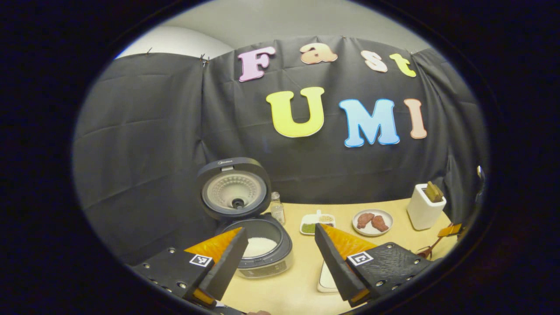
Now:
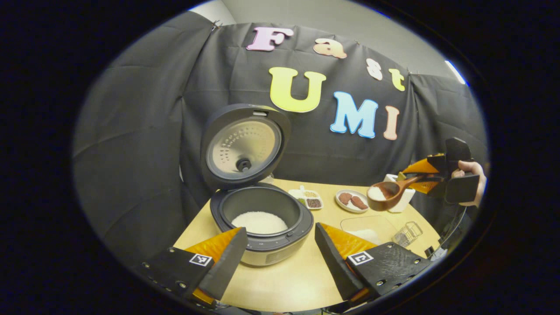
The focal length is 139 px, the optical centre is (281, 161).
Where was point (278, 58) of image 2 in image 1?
[271, 83]
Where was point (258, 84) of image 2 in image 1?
[261, 116]
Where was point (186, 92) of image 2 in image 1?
[203, 135]
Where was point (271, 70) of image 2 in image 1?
[268, 98]
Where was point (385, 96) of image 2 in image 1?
[399, 89]
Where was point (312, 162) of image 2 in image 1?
[333, 183]
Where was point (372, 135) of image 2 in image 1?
[396, 140]
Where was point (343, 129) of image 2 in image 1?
[360, 142]
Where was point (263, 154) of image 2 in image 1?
[254, 193]
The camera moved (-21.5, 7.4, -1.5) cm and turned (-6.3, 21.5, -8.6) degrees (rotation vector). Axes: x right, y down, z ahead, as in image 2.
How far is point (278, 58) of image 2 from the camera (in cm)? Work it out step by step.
Match in image 1: (271, 83)
Lens distortion: too large to triangulate
Depth by eye ~ 63.1 cm
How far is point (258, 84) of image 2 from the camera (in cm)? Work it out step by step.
Match in image 1: (261, 116)
Lens distortion: too large to triangulate
Depth by eye ~ 68.9 cm
